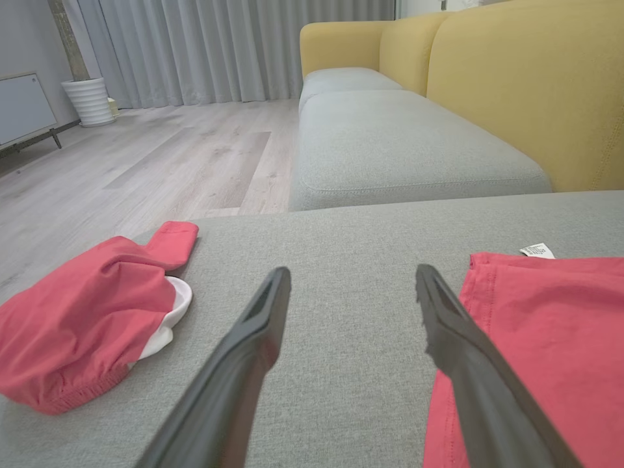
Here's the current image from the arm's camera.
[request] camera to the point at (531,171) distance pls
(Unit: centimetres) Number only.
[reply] 62.5
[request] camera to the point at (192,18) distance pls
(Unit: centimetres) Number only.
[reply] 329.1
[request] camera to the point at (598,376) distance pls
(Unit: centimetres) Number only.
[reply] 18.4
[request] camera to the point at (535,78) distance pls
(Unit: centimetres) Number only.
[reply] 71.0
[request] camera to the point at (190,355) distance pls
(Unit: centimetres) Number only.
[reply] 26.2
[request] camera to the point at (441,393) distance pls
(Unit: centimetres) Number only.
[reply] 19.9
